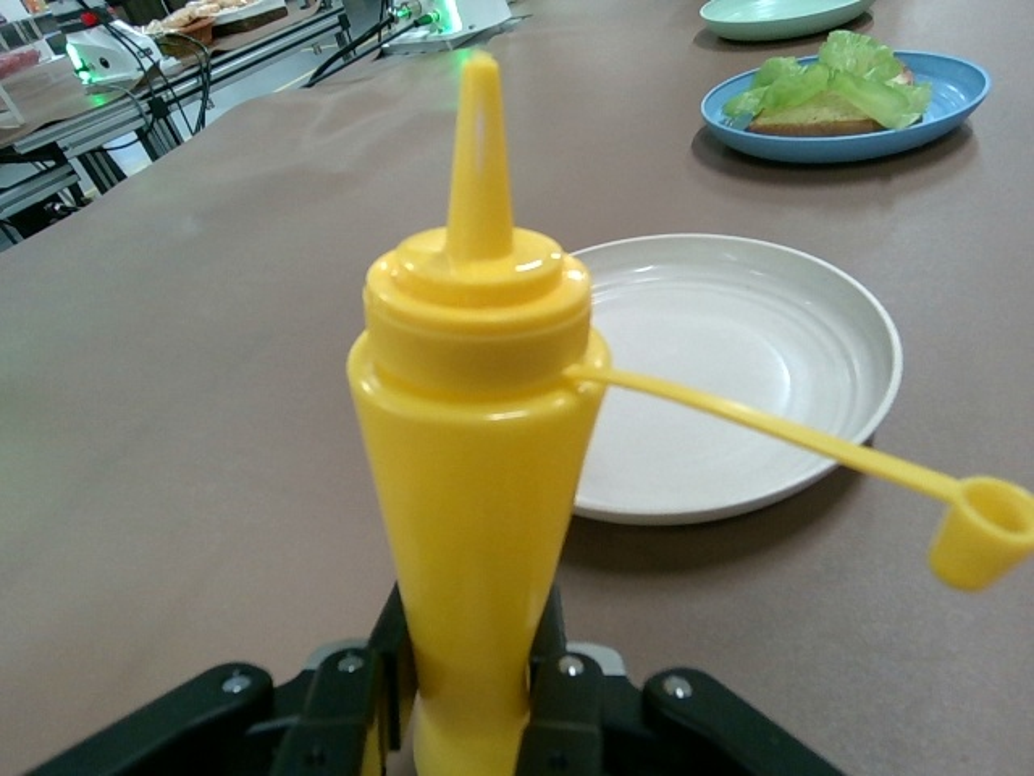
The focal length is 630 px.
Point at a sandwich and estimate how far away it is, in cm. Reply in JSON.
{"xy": [857, 89], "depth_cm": 44.7}
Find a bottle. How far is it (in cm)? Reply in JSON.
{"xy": [475, 424], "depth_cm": 8.7}
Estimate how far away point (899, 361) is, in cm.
24.3
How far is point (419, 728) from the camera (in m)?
0.147
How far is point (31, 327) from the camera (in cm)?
49.8
